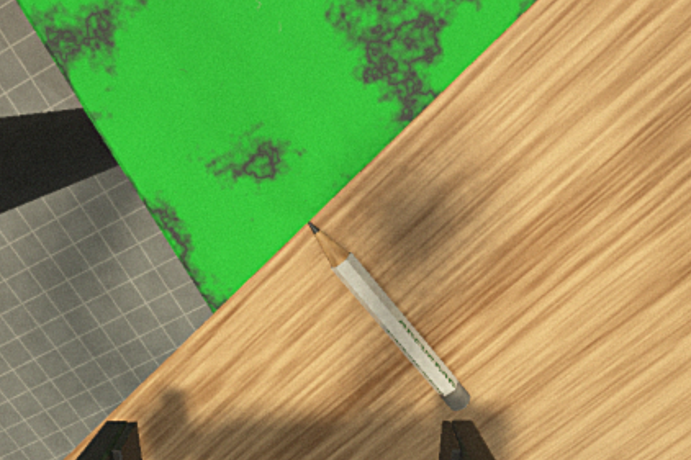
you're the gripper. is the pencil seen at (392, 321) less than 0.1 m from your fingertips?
yes
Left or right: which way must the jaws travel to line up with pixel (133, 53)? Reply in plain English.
With the gripper as reference, pixel (133, 53) sits to the left.
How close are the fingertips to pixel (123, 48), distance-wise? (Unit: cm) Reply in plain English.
Right now, pixel (123, 48) is 13 cm from the gripper tips.
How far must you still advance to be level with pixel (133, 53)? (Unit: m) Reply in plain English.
Depth-wise, along the approach, pixel (133, 53) lies in front of the fingers by 0.04 m.
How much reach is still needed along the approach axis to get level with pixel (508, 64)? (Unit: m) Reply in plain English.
The approach depth from the fingertips to pixel (508, 64) is about 0.04 m.
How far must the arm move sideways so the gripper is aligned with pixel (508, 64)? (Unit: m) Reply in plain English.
For the fingers to line up with pixel (508, 64), the hand should shift 0.06 m right.
